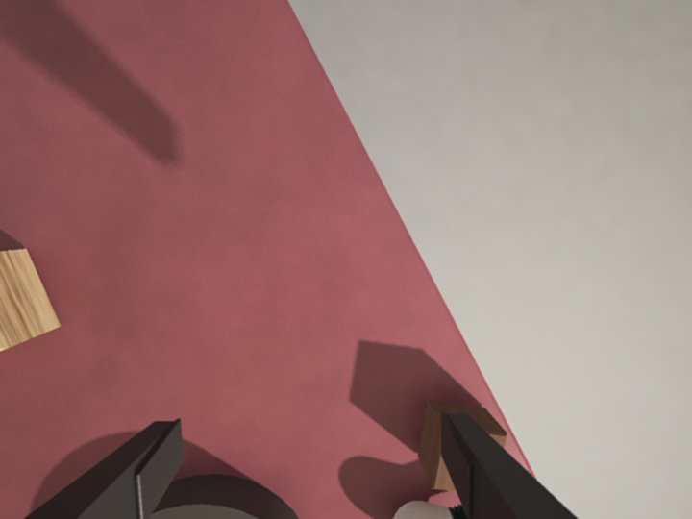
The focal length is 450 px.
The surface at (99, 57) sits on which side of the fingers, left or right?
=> Left
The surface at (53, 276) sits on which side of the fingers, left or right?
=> Left
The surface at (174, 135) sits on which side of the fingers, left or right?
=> Left
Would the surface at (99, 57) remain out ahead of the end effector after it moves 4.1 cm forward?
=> Yes
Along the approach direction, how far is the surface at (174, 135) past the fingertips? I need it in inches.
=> Approximately 3 in
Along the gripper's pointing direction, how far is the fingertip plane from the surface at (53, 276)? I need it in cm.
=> Approximately 7 cm
